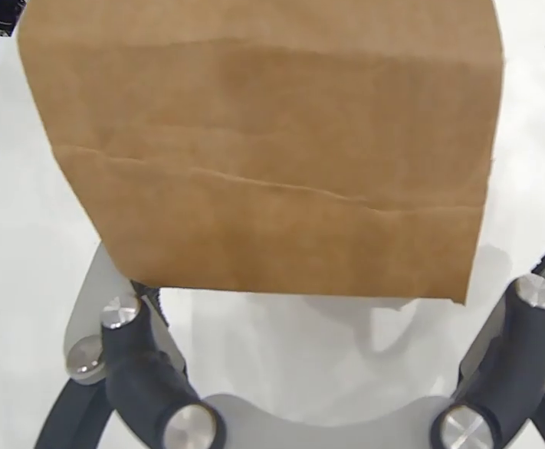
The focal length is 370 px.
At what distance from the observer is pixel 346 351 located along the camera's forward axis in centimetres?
16.1

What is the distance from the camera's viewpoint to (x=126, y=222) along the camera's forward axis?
96mm

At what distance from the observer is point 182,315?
0.182 meters

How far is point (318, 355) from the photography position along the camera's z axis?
16.4cm

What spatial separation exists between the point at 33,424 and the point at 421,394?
0.172 meters

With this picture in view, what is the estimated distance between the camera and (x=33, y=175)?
0.217 m

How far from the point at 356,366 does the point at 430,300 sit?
1.64 inches

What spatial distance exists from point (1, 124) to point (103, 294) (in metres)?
0.185

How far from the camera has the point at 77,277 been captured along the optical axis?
19.9 centimetres

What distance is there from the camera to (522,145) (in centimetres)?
15.5

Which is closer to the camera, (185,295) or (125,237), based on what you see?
(125,237)

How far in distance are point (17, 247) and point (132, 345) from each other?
0.162 metres

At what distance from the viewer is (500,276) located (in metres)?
0.149

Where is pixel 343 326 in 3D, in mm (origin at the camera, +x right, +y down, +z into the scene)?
(29, 44, 163)

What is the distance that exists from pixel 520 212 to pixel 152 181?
5.91 inches

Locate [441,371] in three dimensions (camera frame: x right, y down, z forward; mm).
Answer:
(68, 62, 150)

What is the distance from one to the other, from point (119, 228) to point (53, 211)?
136 mm

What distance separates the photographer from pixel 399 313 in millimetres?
158

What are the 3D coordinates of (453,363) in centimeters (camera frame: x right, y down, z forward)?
(7.3, 5.9, 14.9)
